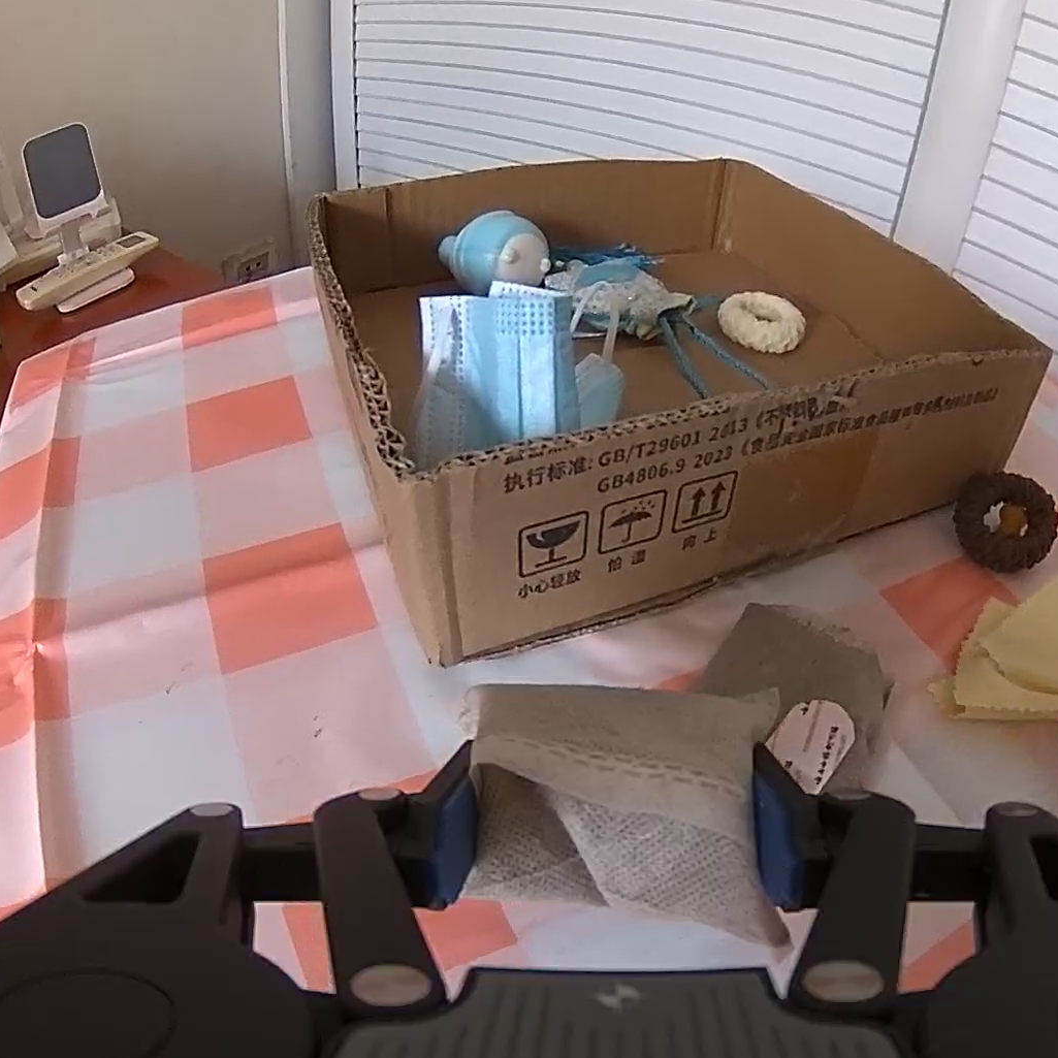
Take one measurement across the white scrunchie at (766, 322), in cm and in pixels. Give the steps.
Real size: about 4.2 cm
Edge pixels: (718, 311), (805, 333)
Apparent size = sqrt((805 - 718)^2 + (333 - 311)^2) = 90 px
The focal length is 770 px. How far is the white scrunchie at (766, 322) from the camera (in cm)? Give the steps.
Depth = focal length * real size / apparent size = 770 * 4.2 / 90 = 35.9 cm
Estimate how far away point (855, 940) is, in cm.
6.6
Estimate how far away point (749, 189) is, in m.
0.412
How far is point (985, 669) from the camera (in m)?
0.241
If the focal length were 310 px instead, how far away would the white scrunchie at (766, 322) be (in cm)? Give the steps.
Depth = focal length * real size / apparent size = 310 * 4.2 / 90 = 14.5 cm
